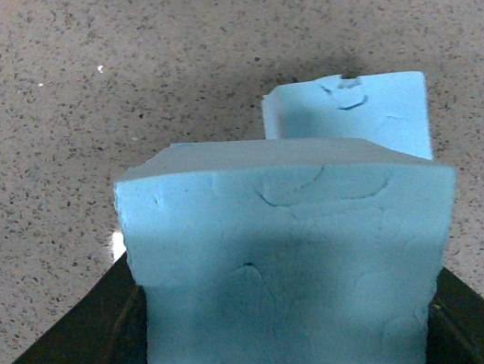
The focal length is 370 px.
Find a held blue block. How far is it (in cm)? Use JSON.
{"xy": [289, 248], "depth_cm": 6.6}
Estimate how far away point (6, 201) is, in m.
0.199
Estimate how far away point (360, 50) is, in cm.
21.1
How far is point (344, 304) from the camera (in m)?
0.069
